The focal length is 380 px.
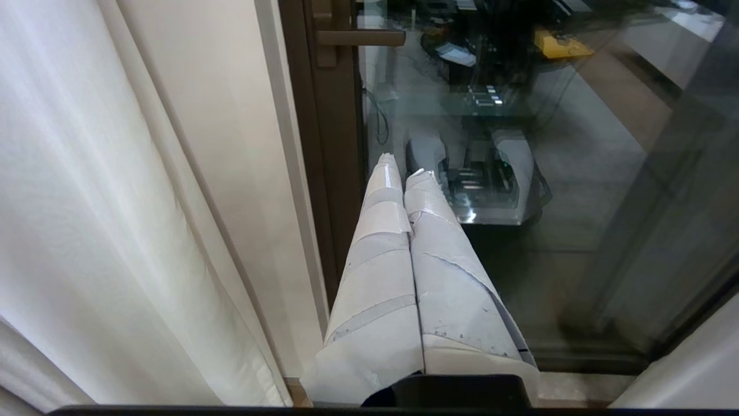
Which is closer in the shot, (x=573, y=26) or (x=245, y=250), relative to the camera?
(x=573, y=26)

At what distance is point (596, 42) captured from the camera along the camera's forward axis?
1.694ft

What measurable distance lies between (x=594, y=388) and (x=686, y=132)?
2.763ft

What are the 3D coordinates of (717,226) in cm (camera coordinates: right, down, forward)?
(70.6, 1.6, 75.4)

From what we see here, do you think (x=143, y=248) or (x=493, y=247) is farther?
(x=493, y=247)

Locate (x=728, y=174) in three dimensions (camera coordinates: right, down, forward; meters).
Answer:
(0.638, -0.080, 0.660)

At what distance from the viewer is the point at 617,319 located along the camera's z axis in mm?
1031

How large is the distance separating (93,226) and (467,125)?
560 mm

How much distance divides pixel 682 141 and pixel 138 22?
82.3 centimetres

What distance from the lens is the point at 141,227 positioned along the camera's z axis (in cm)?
47.0

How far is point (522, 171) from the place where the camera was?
688 millimetres

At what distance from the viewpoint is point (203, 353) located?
66.7 centimetres

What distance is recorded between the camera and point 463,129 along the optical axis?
633 millimetres

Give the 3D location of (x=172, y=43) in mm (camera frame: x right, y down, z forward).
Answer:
(-240, -210, 439)

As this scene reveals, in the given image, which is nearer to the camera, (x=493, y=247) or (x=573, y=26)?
(x=573, y=26)

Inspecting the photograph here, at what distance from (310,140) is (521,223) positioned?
1.535ft

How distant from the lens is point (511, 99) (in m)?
0.59

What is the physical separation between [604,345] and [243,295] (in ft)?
3.55

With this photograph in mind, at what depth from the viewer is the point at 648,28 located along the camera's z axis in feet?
1.64

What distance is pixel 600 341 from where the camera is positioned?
1128 millimetres

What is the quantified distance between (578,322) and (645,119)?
66.6 centimetres
